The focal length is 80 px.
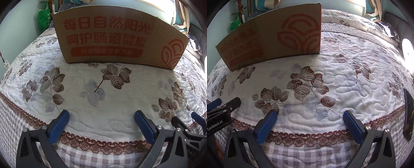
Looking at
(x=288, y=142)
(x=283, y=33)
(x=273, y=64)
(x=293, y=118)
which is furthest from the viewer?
(x=273, y=64)

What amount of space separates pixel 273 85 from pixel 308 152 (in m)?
0.122

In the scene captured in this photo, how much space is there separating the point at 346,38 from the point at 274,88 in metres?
0.339

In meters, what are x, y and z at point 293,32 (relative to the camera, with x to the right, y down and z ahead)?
(-0.034, -0.117, 0.133)

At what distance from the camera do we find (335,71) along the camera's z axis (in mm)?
149

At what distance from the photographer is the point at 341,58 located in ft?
0.579

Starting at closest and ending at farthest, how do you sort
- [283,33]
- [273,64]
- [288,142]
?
[288,142], [283,33], [273,64]

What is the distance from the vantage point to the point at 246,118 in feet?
0.320

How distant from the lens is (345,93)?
122mm

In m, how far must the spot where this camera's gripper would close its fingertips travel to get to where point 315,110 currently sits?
0.022

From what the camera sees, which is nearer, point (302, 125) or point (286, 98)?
point (302, 125)

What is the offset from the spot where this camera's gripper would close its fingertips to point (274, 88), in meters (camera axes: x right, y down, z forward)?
(-0.063, -0.036, 0.003)

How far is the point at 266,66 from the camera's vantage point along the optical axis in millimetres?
168

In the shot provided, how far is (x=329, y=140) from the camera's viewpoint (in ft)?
0.264

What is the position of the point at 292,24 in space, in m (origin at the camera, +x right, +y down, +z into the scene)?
(-0.033, -0.126, 0.119)

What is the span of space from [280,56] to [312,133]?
0.596 feet

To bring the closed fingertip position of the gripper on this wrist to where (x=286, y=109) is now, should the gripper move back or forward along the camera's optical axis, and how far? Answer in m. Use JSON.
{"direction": "back", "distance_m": 0.018}

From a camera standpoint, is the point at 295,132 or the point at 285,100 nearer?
the point at 295,132

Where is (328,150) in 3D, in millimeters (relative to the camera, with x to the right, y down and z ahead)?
(22, 74, 73)

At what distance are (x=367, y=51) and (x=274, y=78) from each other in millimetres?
305

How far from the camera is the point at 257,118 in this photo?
3.95 inches

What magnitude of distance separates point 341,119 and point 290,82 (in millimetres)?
103

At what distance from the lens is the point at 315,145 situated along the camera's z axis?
7.8 centimetres

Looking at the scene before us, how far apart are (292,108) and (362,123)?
3.72 inches

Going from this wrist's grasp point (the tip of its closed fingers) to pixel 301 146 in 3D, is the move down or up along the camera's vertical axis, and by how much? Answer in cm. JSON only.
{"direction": "down", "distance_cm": 3.4}

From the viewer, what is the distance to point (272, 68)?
160 millimetres
